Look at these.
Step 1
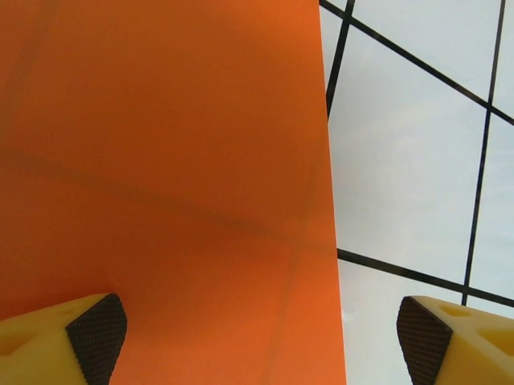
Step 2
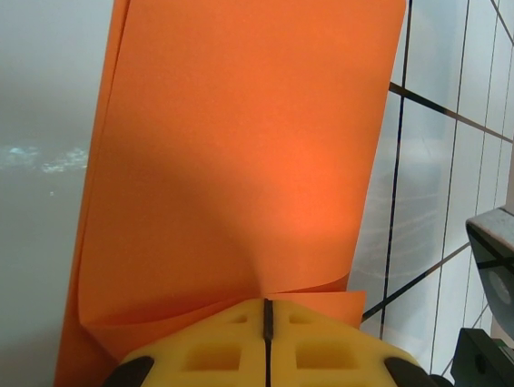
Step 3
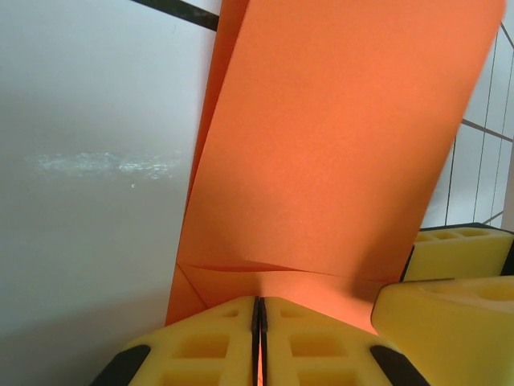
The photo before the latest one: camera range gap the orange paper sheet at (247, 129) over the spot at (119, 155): 2.2 cm
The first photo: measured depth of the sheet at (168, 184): 10.3 cm
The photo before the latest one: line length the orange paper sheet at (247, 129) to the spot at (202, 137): 1.4 cm
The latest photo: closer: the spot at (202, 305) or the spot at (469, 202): the spot at (202, 305)
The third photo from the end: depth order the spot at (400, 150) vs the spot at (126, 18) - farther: the spot at (400, 150)
